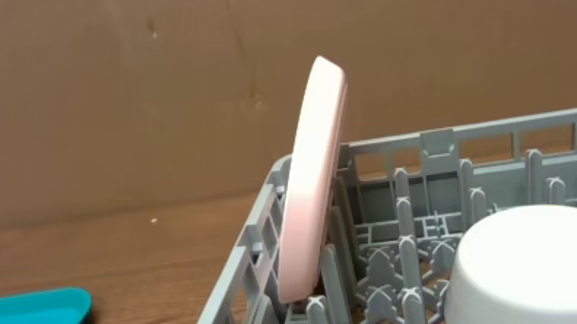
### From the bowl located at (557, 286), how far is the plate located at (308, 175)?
About 14.1 centimeters.

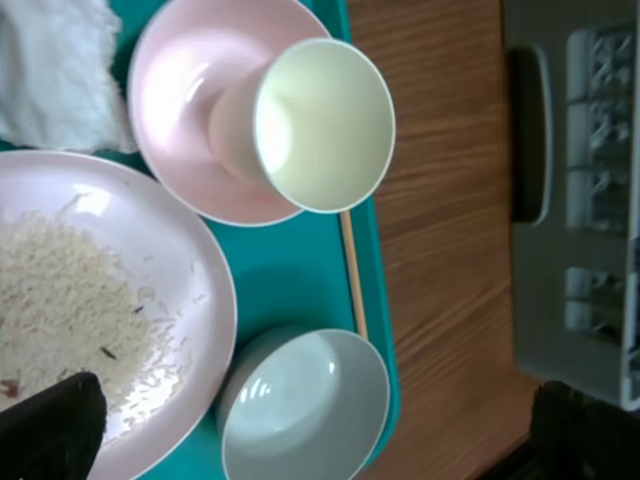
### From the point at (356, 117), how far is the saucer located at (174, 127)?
About 9.8 centimeters.

